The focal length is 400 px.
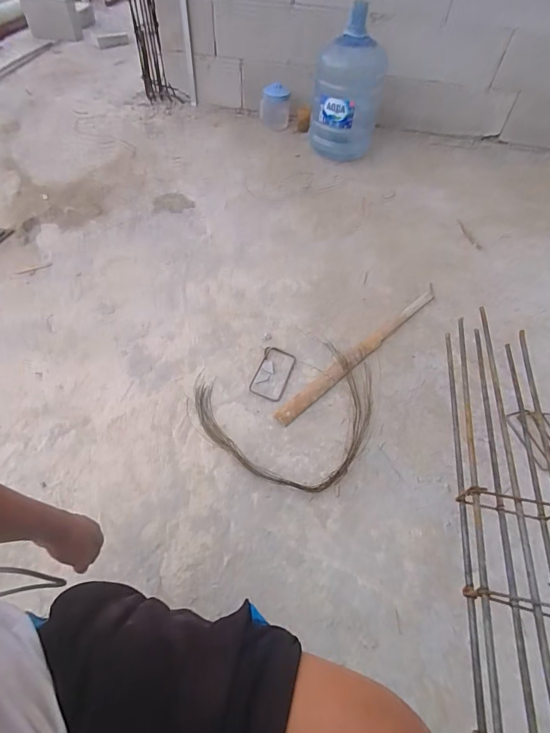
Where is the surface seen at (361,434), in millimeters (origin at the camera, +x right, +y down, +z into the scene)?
(206, 161, 951)

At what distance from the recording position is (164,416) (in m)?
1.008

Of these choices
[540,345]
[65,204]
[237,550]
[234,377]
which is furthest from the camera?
[65,204]

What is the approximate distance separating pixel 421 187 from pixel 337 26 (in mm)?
800

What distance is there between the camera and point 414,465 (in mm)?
921

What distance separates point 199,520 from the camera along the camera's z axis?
2.698 ft

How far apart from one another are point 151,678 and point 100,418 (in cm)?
80.4

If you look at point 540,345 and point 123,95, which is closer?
point 540,345

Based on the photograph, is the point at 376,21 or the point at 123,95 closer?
the point at 376,21

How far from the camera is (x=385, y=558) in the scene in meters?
0.786

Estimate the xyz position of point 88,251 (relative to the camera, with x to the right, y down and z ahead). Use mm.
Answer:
(-694, -428, 1480)

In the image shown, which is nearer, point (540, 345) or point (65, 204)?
point (540, 345)

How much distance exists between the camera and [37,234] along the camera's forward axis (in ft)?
4.815

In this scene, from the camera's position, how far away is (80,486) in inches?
34.49

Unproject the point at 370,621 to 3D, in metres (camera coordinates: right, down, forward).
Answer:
(0.174, 0.464, 0.725)

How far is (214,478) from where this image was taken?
2.901ft

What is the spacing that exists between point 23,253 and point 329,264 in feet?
3.533

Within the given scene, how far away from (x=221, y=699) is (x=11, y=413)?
0.962m

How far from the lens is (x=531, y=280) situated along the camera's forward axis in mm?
1368

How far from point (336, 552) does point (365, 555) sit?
5.7 cm

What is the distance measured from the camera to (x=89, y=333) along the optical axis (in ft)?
4.059

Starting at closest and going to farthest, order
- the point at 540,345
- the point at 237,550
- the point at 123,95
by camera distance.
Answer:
the point at 237,550 < the point at 540,345 < the point at 123,95

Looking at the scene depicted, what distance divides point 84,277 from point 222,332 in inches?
21.17
